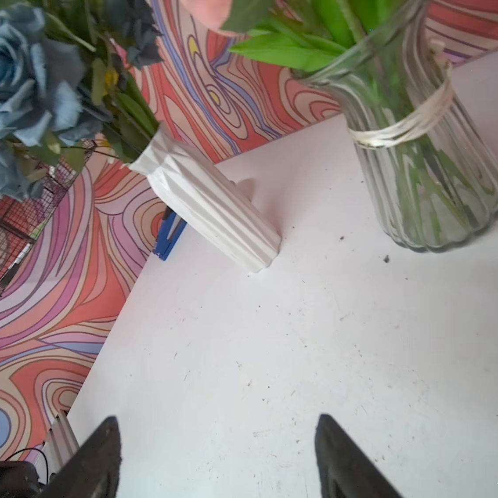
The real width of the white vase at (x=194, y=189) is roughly 7.9 cm.
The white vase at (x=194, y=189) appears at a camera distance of 37.9 cm.
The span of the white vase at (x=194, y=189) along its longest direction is 23.7 cm.
